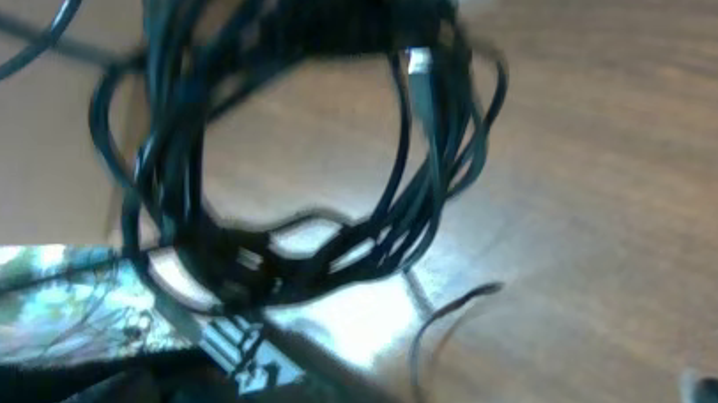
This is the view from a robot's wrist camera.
**Question:** what depth is the spot at pixel column 253, row 167 at
No need to be exact.
**Answer:** 66 centimetres

**Question:** Could you check which is nearer to the camera, the spot at pixel column 520, row 62 or the spot at pixel column 41, row 320?
**Answer:** the spot at pixel column 520, row 62

**Question:** Please tell me whether the spot at pixel column 603, row 214 or the spot at pixel column 483, row 227 is farther from the camera.
**Answer:** the spot at pixel column 483, row 227

**Question:** Tell me whether the spot at pixel column 591, row 274 is closer to the camera than the spot at pixel column 82, row 326. Return a boolean.
**Answer:** true

**Question:** What is the true 3D distance from the spot at pixel column 520, row 62 to the spot at pixel column 603, row 214? No need to be exact.
**Answer:** 13 centimetres

**Question:** Any idea how far the spot at pixel column 41, row 320 is from the spot at pixel column 483, row 227? No need to be exact.
**Answer:** 260 centimetres

